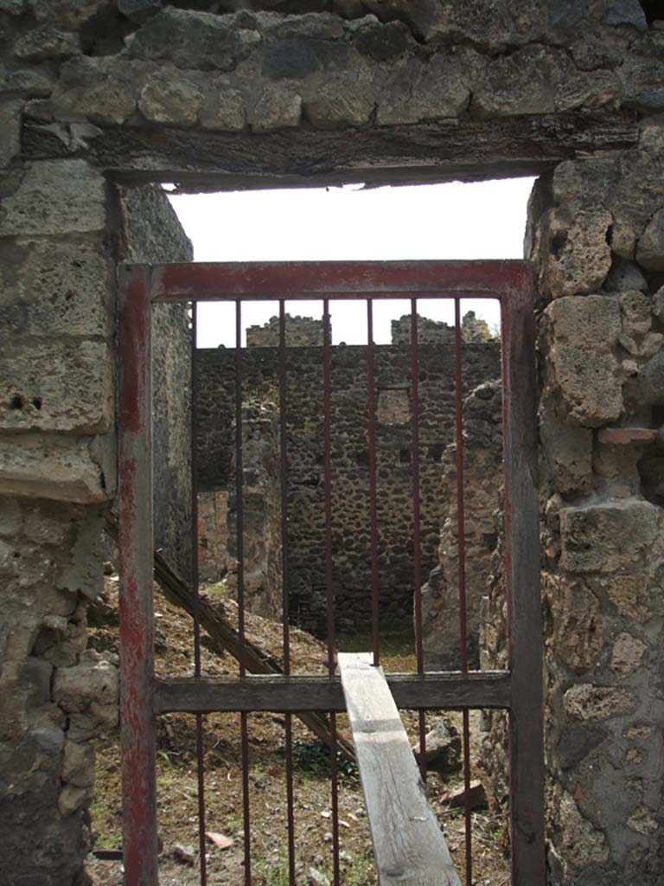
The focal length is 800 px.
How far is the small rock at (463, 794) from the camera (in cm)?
413.3
